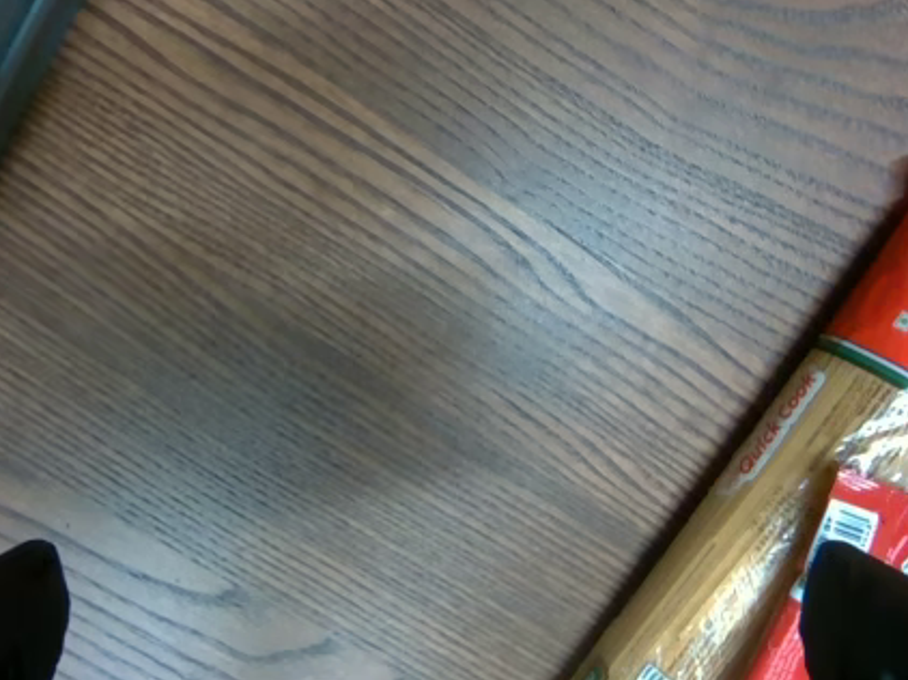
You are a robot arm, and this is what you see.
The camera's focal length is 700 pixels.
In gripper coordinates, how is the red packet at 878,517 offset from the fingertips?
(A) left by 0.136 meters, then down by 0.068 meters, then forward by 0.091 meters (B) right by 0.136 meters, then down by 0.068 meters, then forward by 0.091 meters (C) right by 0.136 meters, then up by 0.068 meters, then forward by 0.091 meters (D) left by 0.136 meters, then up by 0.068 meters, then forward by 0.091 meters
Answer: B
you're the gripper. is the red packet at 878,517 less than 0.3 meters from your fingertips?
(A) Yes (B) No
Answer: A
